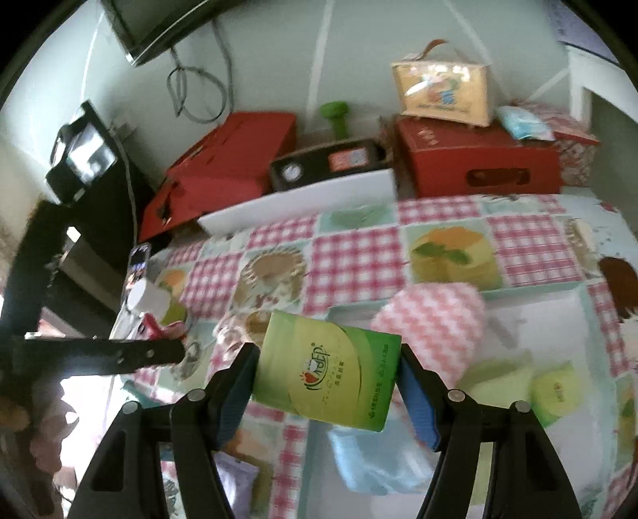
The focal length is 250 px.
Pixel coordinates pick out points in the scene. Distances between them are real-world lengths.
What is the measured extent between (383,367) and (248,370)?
56 mm

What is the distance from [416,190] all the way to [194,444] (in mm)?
459

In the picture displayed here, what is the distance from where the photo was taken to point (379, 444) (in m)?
0.141

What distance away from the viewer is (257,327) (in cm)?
25.6

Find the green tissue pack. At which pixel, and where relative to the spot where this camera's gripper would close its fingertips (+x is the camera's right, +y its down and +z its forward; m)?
(327, 377), offset (0.001, 0.003, -0.034)

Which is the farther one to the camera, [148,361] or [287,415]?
[287,415]

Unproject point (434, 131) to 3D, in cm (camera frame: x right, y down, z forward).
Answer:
(21.9, -29.5, 37.8)

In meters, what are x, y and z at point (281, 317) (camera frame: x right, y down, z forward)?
(-0.018, 0.016, 0.107)

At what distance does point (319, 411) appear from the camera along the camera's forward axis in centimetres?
9.1

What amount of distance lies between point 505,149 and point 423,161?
0.168m

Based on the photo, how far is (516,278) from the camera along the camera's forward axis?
0.215m

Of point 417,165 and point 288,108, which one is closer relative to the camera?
point 417,165

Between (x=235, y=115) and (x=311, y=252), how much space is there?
1.597 feet

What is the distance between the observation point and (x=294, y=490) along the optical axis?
168 millimetres

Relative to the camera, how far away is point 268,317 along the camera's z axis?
269 mm

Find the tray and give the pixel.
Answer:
(534,319)

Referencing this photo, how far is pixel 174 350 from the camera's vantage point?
161 millimetres

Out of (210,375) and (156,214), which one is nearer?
(210,375)

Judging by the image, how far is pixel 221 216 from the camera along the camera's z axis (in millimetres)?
461
